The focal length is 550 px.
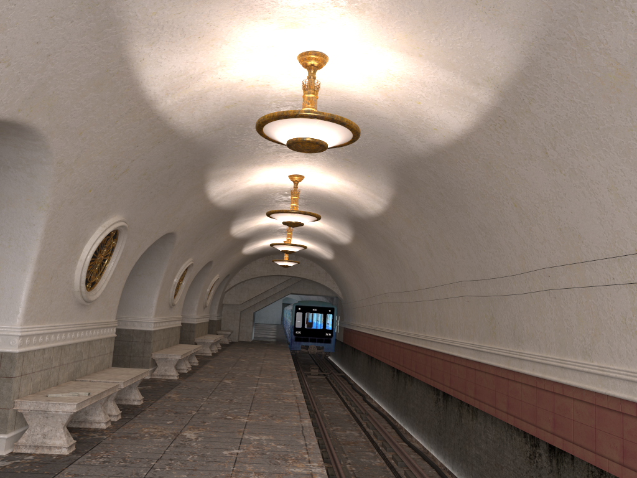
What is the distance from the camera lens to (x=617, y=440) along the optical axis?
4.83 metres

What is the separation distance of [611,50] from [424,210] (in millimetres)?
5115

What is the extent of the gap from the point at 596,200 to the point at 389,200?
4948 mm

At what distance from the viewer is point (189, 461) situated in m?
5.50

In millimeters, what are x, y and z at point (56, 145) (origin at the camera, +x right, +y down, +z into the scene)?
(-2288, -813, 4825)

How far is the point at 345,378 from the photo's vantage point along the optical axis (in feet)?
71.6

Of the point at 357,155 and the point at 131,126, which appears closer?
the point at 131,126

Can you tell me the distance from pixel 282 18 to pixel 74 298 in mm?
4361

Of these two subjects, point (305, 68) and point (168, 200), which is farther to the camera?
point (168, 200)

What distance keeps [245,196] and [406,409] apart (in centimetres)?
619

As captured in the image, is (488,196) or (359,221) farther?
(359,221)

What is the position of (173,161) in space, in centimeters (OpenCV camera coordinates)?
(-191, -102, 727)

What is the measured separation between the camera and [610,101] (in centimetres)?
391

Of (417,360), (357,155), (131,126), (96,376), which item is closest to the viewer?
(131,126)

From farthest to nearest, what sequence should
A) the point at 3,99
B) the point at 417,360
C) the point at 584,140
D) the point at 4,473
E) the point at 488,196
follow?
the point at 417,360 → the point at 488,196 → the point at 4,473 → the point at 584,140 → the point at 3,99

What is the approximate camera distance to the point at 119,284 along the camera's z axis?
8596 millimetres

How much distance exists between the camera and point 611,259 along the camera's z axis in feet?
15.8

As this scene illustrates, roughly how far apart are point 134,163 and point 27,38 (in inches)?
114

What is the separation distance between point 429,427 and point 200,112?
306 inches

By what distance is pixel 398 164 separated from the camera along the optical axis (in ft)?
25.5

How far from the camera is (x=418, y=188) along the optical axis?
810 centimetres

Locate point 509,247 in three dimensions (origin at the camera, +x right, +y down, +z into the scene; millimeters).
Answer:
(2307, 102, 6674)

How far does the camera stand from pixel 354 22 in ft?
15.4
